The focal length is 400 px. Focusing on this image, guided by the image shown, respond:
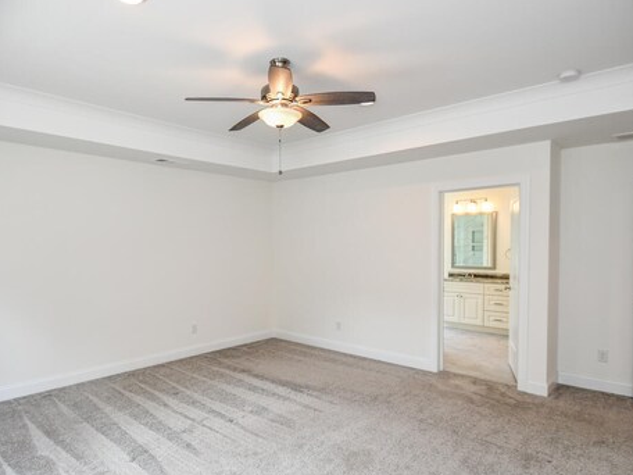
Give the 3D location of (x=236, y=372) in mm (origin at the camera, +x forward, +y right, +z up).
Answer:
(4428, -910, -1531)

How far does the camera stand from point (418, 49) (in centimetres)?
268

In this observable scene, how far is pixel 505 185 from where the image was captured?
13.6ft

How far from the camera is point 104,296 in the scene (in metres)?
4.31

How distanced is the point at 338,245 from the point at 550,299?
2552mm

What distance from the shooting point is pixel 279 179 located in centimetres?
603

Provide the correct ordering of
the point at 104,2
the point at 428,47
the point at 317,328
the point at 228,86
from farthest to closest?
the point at 317,328
the point at 228,86
the point at 428,47
the point at 104,2

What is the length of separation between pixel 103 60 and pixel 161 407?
9.32 feet

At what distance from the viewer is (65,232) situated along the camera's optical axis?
401 centimetres

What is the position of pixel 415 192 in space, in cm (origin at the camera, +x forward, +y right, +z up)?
(477, 116, 53)

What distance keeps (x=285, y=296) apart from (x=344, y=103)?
3.99m

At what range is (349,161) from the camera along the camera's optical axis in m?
4.75

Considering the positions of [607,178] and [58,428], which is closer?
[58,428]

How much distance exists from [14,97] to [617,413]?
5.68 meters

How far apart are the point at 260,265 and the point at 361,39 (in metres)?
4.08

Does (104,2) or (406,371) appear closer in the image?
(104,2)

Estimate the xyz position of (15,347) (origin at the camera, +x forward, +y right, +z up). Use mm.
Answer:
(3648, -2874, -1055)

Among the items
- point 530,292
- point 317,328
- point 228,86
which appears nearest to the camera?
point 228,86

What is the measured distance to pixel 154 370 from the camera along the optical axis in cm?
449

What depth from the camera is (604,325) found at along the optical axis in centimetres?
405

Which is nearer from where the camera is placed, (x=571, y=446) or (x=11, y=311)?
(x=571, y=446)

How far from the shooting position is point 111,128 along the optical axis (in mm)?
3773

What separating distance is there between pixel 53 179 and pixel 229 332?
2929mm
